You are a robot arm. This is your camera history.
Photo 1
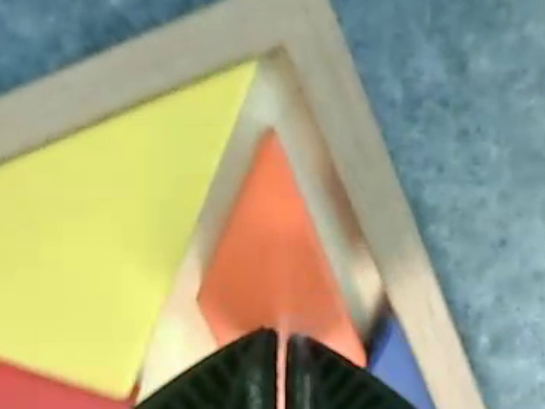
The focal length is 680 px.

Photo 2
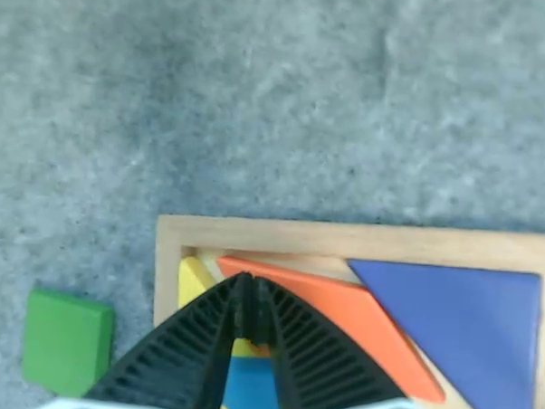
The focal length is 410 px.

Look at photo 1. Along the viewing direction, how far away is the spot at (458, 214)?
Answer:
5.1 inches
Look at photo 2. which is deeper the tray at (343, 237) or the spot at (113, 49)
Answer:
the spot at (113, 49)
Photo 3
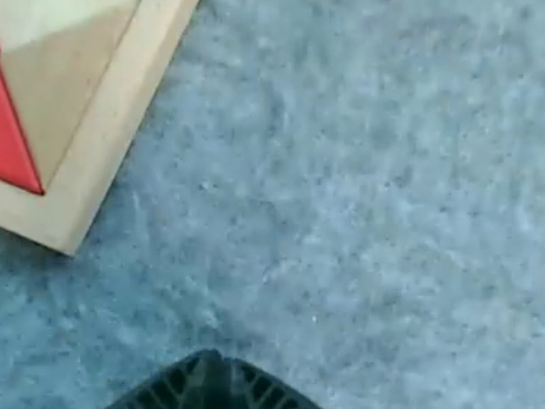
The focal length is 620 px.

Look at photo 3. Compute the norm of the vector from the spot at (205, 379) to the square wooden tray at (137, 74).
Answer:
2.8 inches
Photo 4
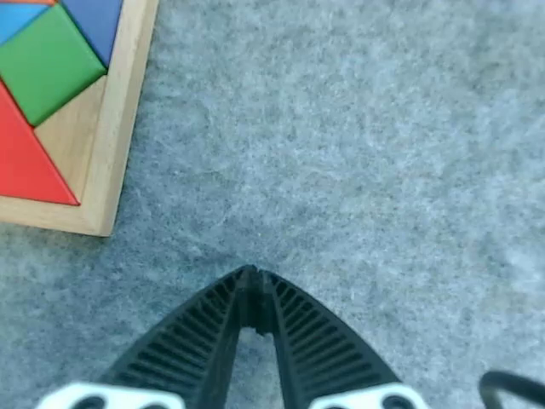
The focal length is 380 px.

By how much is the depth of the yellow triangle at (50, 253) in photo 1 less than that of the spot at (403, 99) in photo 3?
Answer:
1.0 inches
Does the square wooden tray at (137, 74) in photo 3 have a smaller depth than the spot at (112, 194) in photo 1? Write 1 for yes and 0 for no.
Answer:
0
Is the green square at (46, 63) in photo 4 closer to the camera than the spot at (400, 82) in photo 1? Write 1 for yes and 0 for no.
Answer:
0
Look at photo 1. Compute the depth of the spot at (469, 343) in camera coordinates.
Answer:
5.4 inches
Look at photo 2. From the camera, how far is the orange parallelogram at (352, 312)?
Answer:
4.5 inches
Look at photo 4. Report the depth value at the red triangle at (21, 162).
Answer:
5.6 inches
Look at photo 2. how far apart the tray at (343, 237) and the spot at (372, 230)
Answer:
0.3 inches
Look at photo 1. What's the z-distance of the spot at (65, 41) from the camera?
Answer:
4.8 inches
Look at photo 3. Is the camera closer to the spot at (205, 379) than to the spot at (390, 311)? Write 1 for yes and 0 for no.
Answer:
1
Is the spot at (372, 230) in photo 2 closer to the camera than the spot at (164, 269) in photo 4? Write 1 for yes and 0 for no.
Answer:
1
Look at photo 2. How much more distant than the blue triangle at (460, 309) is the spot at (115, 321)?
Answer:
1.9 inches
